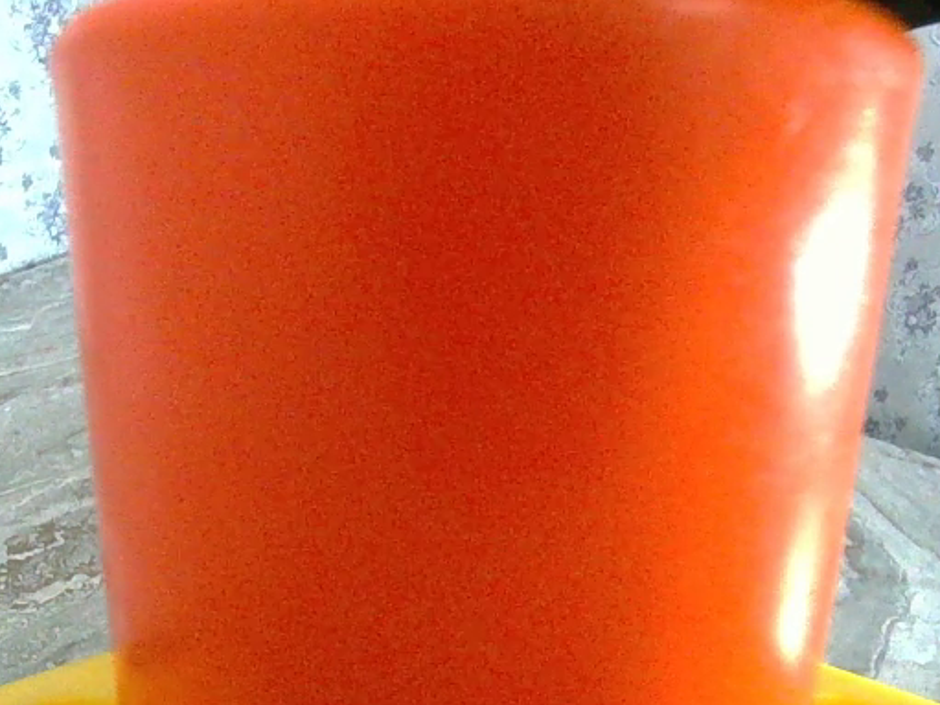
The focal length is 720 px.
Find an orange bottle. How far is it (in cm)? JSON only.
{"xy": [482, 256], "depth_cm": 4.1}
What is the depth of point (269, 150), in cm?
4.1
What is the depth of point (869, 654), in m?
0.357
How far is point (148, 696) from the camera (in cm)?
5.3
